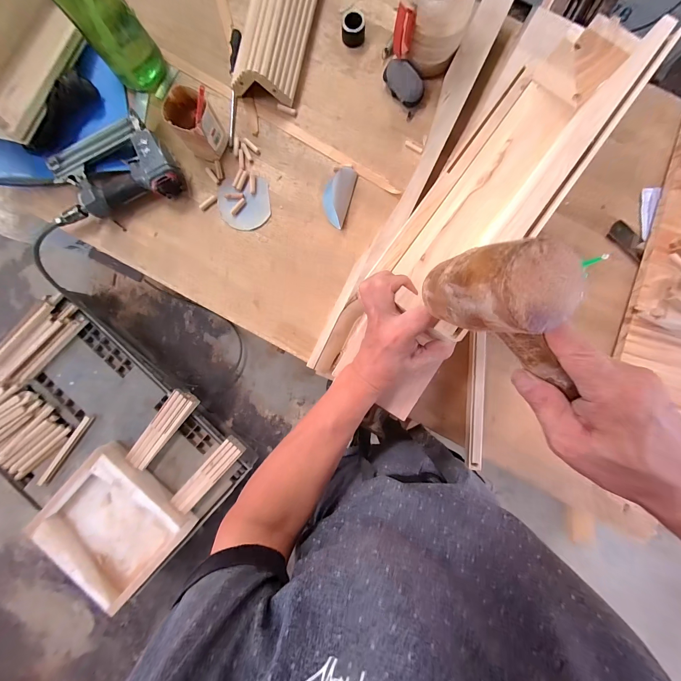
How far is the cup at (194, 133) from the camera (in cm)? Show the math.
Edge pixels: (168, 92), (223, 155)
Actual size across the line of sight ≈ 16.5 cm
Size in the image = √((223 − 168)² + (155 − 92)²) = 84 px
Focal length ≈ 290 px
Depth = focal length × actual size ÷ size in the image = 290 × 16.5 ÷ 84 = 57.0 cm
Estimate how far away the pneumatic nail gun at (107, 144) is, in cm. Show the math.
Edge pixels: (80, 211), (174, 160)
Actual size across the line of sight ≈ 22.2 cm
Size in the image = √((174 − 80)² + (211 − 160)²) = 107 px
Depth = focal length × actual size ÷ size in the image = 290 × 22.2 ÷ 107 = 60.2 cm
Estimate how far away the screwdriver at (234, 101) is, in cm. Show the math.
Edge pixels: (234, 28), (232, 147)
Actual size across the line of sight ≈ 25.1 cm
Size in the image = √((234 − 232)² + (147 − 28)²) = 119 px
Depth = focal length × actual size ÷ size in the image = 290 × 25.1 ÷ 119 = 61.2 cm
